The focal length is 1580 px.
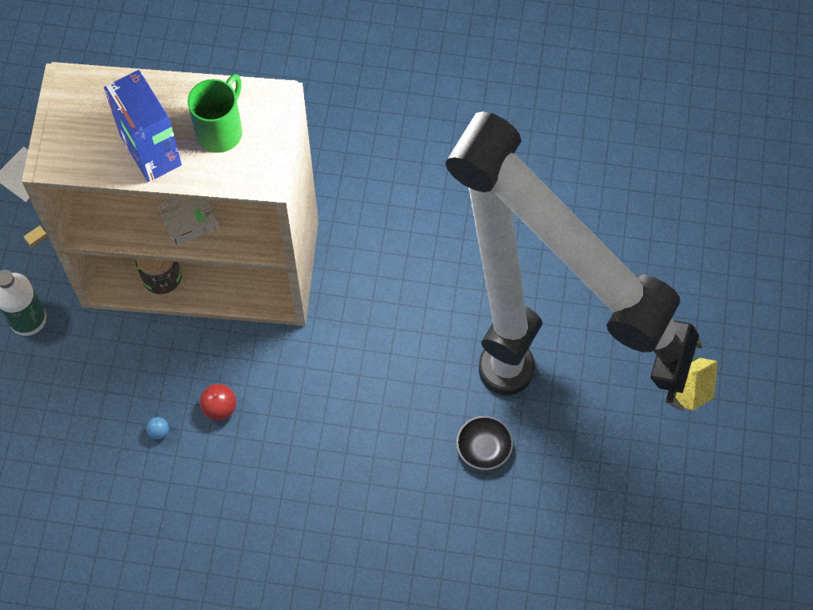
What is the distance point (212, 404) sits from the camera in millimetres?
2815

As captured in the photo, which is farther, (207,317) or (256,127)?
(207,317)

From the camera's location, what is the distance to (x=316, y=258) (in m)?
2.99

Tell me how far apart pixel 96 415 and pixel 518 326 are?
2.614 feet

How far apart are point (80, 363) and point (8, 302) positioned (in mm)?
187

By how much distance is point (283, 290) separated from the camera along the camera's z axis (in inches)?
116.02

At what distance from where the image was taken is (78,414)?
2.87 m

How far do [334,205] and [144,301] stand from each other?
40.5 cm

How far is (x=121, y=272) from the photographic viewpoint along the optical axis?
296.2 centimetres

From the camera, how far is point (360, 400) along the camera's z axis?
2.88 meters

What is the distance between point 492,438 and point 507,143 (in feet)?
2.60

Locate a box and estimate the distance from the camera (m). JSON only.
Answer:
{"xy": [143, 125], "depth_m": 2.351}

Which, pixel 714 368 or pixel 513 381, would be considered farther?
pixel 513 381

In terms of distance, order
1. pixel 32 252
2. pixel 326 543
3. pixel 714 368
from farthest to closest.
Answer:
pixel 32 252, pixel 326 543, pixel 714 368

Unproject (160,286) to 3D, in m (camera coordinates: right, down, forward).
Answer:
(-0.451, -0.034, 2.905)

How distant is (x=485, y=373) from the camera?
9.389 ft

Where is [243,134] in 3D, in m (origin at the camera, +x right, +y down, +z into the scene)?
(-0.260, -0.271, 2.519)

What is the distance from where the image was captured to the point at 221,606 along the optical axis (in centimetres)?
273.1

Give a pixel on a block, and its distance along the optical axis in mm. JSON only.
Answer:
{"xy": [36, 236], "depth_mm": 2993}
